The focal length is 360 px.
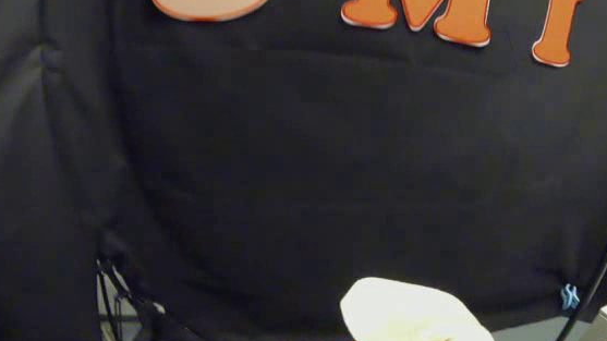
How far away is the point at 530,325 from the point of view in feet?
3.142

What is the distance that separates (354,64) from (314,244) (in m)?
0.490

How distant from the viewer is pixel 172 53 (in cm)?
68.7

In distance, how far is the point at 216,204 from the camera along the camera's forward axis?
2.654 ft

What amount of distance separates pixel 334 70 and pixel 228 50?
0.229 metres

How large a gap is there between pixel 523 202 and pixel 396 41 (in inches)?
22.67

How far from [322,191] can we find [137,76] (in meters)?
0.528

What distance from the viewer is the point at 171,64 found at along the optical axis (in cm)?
69.7

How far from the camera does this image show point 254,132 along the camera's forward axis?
74.6 cm

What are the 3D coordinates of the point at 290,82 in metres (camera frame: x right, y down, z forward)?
(-0.033, -0.205, 0.704)

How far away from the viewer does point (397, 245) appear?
85.4 cm

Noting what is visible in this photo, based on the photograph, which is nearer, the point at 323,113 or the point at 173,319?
the point at 323,113

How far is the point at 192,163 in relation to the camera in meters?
0.778

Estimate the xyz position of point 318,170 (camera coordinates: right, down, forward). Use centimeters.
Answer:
(3.3, 0.0, 77.8)

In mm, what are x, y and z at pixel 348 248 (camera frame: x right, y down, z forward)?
(107, 225, 857)

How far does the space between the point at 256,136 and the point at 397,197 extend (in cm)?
36.3

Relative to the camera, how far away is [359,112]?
0.724 m

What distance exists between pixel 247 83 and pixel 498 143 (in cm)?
59.5

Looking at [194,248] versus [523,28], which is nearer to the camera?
[523,28]

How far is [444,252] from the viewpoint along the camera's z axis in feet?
2.805
